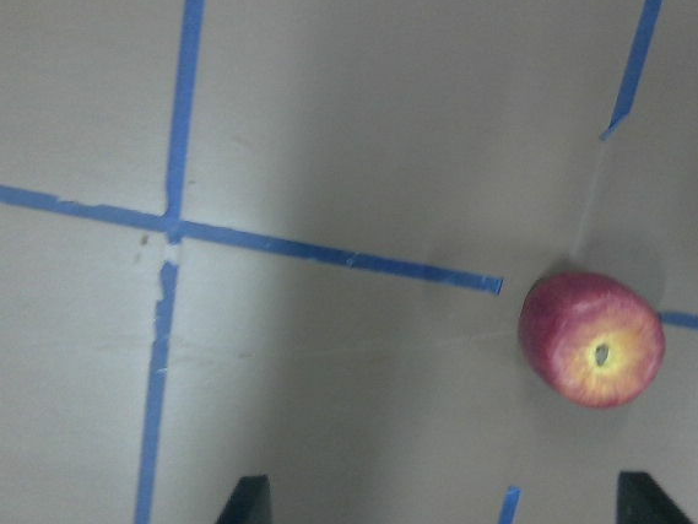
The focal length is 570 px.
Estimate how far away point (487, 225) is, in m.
0.34
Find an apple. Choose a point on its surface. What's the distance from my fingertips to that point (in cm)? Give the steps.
Where the fingertips would meet: pixel (440, 486), depth ≈ 16.0 cm
Apple: pixel (593, 340), depth ≈ 29.8 cm
Ahead = object depth − fingertip depth = 29.8 − 16.0 = 13.8 cm
Right of the fingertips ≈ 9.1 cm
Down from the fingertips ≈ -2.7 cm
Straight-line distance = √(ahead² + right² + down²) = √(13.8² + 9.1² + (-2.7)²) = 16.7 cm
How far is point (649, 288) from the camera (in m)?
0.36
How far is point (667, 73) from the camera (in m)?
0.33
